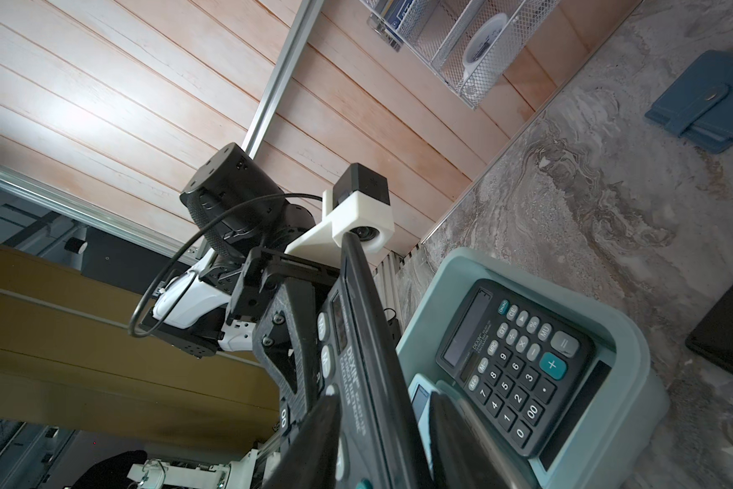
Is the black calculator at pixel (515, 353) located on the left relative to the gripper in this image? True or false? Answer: false
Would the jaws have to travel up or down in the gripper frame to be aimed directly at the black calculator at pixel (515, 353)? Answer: Move down.
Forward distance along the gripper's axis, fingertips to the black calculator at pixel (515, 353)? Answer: Estimated 14.7 cm.
